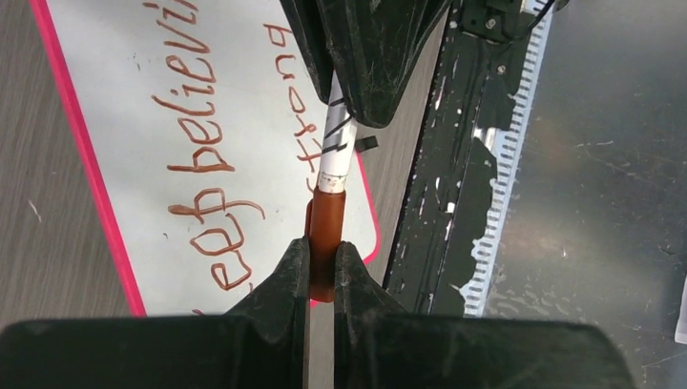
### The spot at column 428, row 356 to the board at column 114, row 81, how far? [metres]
About 0.248m.

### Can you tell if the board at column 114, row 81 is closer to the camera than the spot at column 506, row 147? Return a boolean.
true

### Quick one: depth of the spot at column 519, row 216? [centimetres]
Depth: 51.7cm.

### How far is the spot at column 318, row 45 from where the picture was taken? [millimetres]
The spot at column 318, row 45 sits about 120mm away.

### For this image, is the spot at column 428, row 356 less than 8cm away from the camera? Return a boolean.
true

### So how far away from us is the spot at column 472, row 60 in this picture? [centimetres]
I'd say 49.7cm.

